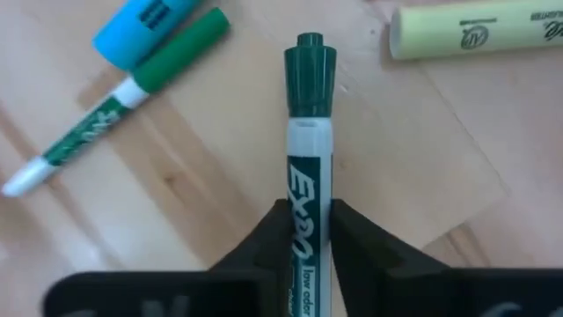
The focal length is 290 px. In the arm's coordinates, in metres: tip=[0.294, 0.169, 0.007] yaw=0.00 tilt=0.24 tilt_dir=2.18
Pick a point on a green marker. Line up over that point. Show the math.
Green marker: pixel (164, 65)
Where the gripper would land: (310, 208)
Error right in the picture: about -0.061 m
Error up in the picture: about 0.055 m
Picture right, in the arm's axes = (cos(yaw), sin(yaw)) = (cos(0.00), sin(0.00)) = (1.000, 0.000)
Picture up, in the arm's axes = (-sin(yaw), cos(yaw)) = (0.000, 1.000)
Move = error right * picture right + error up * picture up = -0.061 * (1.000, 0.000) + 0.055 * (0.000, 1.000) = (-0.061, 0.055) m
New position = tip + move = (0.294, 0.169) + (-0.061, 0.055) = (0.233, 0.224) m
Length of the move = sqrt((-0.061)^2 + 0.055^2) = 0.082 m
Already lined up (within 0.02 m)? 0.082 >= 0.02, so no
